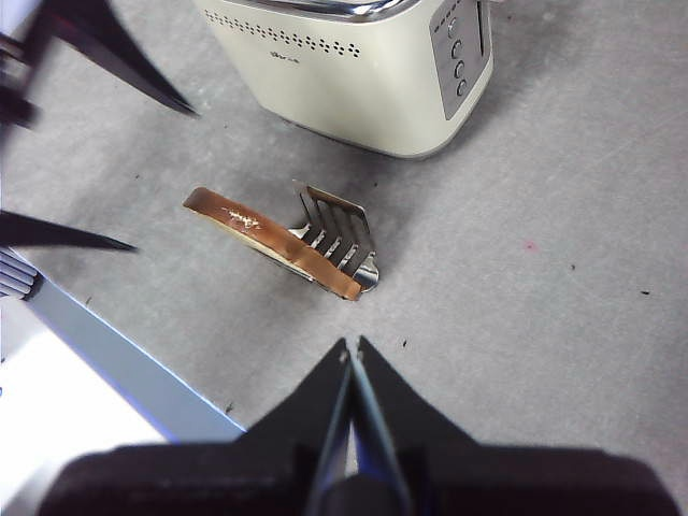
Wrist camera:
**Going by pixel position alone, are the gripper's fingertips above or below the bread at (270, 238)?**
Below.

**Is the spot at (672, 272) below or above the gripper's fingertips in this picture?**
Above.

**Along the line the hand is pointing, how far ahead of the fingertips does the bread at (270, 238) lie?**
19.9 cm.

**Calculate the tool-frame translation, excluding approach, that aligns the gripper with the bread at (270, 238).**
Left: 5.5 cm, down: 3.3 cm.

